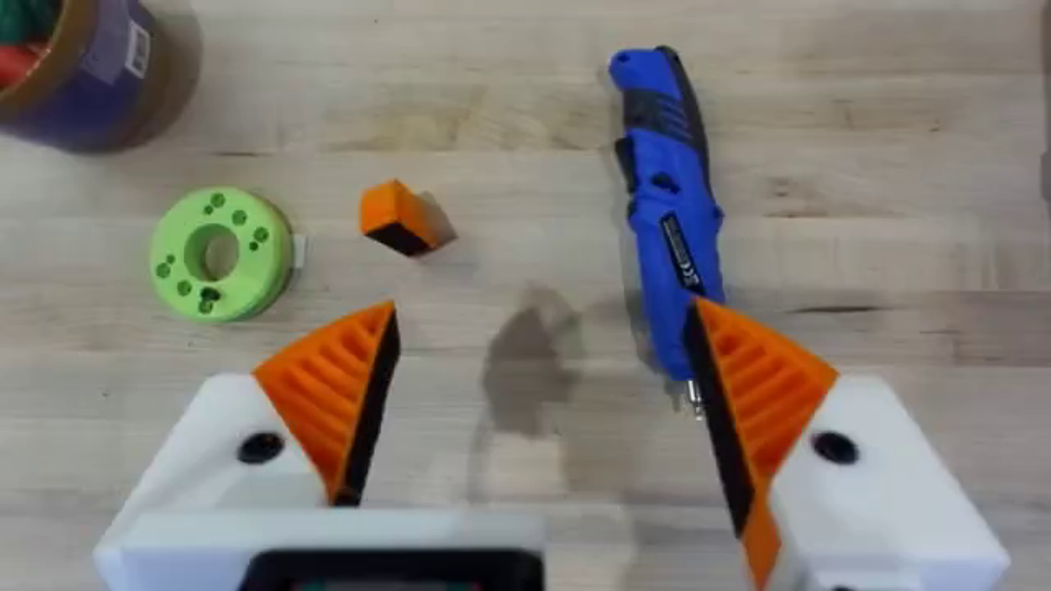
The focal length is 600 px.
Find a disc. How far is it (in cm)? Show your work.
Pixel: (217, 253)
Edge pixels: (170, 306), (271, 205)
Size in the image = √((271 − 170)² + (306 − 205)²) = 143 px
Actual size ≈ 9.1 cm
Distance = focal length × actual size ÷ size in the image = 600 × 9.1 ÷ 143 = 38.2 cm
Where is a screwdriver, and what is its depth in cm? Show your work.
Pixel: (665, 197)
Edge pixels: (630, 231), (723, 215)
Size in the image = √((723 − 630)² + (231 − 215)²) = 94 px
Actual size ≈ 5.5 cm
Distance = focal length × actual size ÷ size in the image = 600 × 5.5 ÷ 94 = 35.1 cm
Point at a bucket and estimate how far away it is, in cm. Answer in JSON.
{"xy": [89, 68], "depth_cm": 34.7}
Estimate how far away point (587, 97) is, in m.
0.401
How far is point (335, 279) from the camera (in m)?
0.400
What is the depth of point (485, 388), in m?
0.386
